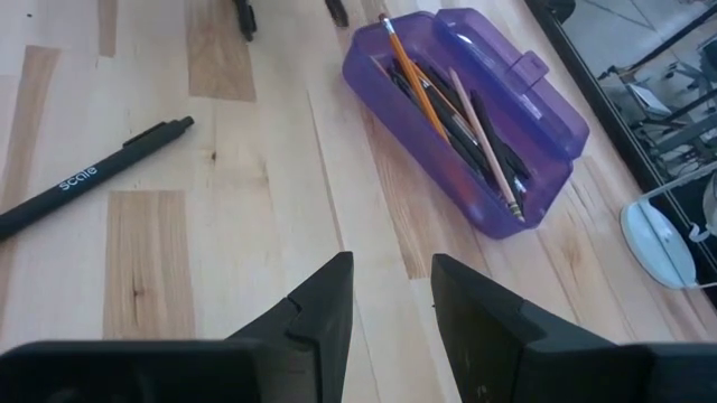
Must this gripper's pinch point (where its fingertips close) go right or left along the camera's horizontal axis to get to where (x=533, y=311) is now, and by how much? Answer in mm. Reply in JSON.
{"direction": "right", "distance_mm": 23}

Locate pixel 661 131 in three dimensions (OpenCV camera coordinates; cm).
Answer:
(244.3, -58.5, 291.6)

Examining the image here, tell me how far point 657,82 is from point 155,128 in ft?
13.73

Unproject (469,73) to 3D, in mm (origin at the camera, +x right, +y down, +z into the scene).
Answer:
(116, -137, 380)

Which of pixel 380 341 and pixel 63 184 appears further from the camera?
pixel 380 341

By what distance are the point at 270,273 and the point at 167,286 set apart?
0.180 feet

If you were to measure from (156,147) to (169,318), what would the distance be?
10.2 centimetres

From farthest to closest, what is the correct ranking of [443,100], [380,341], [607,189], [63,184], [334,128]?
[607,189]
[443,100]
[334,128]
[380,341]
[63,184]

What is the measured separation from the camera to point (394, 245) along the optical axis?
0.26 metres

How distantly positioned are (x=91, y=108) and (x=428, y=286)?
24.4 centimetres

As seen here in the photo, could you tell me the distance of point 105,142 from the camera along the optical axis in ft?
0.69

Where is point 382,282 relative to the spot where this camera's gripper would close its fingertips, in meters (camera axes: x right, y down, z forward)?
(0.005, 0.035, 0.137)

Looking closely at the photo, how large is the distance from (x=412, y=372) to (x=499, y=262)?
0.12 meters

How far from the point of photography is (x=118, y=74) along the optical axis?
0.23m

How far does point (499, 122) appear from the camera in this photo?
1.249 ft

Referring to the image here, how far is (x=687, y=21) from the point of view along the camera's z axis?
11.652 ft

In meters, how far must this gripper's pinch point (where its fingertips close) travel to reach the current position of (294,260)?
0.13

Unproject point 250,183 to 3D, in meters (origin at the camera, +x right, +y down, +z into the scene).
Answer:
(-0.071, -0.014, 0.239)

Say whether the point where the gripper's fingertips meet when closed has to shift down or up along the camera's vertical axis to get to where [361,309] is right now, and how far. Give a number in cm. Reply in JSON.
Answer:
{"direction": "down", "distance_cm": 4.8}

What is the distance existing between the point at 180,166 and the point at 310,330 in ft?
0.65

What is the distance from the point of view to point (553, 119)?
46.1 cm

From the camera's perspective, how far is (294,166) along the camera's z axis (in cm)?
25.9

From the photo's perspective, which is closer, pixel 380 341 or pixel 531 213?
pixel 380 341

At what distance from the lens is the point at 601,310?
12.95 inches

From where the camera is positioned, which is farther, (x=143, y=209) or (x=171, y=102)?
(x=171, y=102)

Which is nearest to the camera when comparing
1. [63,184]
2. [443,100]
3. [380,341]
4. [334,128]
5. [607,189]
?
[63,184]

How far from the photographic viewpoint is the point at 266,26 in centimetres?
31.6
